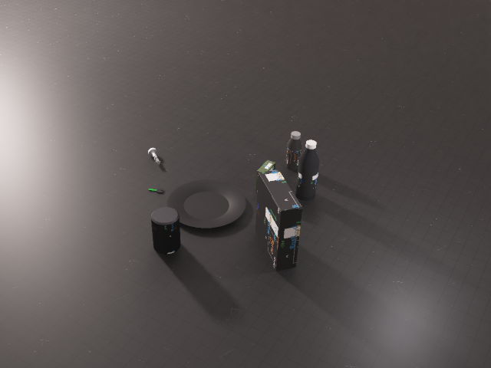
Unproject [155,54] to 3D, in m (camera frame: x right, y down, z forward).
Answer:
(-0.403, -0.582, 2.633)

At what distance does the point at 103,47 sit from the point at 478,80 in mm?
1659

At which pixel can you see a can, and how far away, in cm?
(166, 230), 152.7 cm

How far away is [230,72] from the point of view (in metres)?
2.504

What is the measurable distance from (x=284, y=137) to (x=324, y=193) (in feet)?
1.126

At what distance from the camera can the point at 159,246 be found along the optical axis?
5.127 feet

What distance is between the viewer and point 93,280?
1.494 m

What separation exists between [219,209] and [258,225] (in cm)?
16.4

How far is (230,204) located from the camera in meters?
1.758

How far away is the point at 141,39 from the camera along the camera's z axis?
108.75 inches

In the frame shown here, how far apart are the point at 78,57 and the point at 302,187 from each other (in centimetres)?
133.6

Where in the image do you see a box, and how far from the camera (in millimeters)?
[278, 219], 1454 millimeters

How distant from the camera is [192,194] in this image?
1.794m

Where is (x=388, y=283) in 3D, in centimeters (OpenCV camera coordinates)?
(36.9, 25.6, 151.9)

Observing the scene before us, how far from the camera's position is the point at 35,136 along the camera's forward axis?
2.040 m

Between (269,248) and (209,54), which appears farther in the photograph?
(209,54)

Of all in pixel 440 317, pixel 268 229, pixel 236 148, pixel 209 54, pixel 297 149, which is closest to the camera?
pixel 440 317

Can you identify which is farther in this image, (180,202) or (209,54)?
(209,54)

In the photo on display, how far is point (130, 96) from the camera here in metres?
2.298
